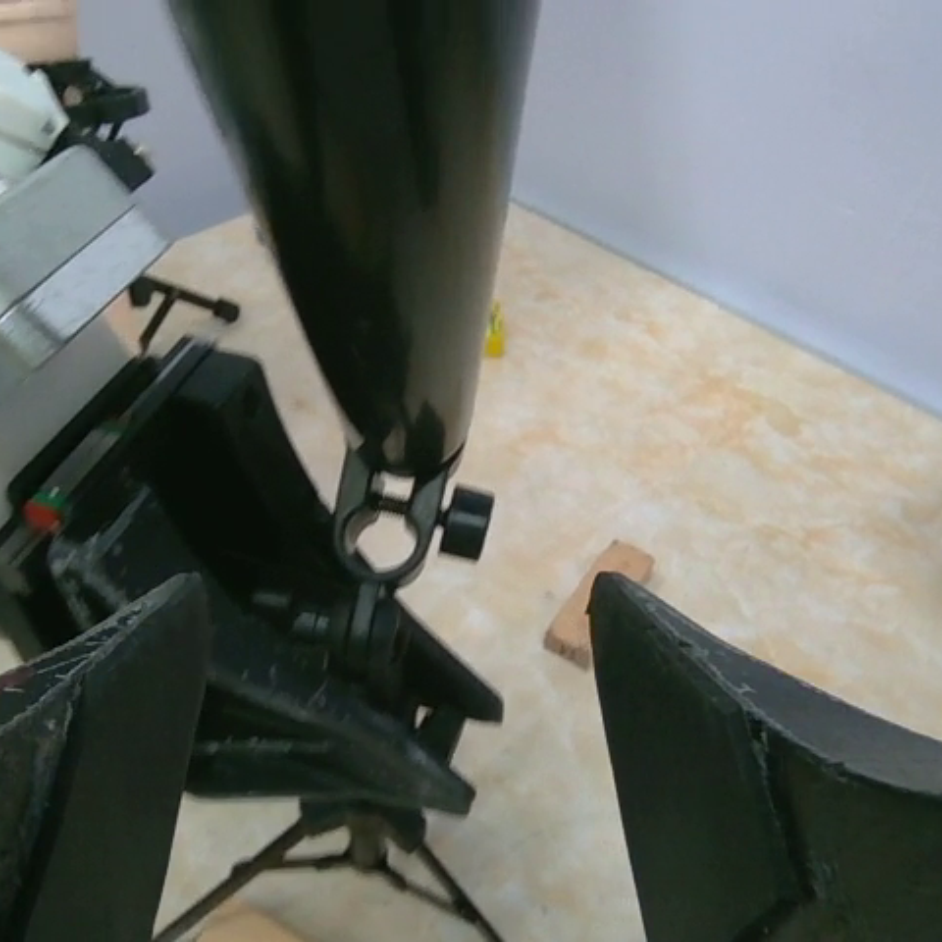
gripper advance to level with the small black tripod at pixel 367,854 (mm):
26
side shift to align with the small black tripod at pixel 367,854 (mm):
left 18
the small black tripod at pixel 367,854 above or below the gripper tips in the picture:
below
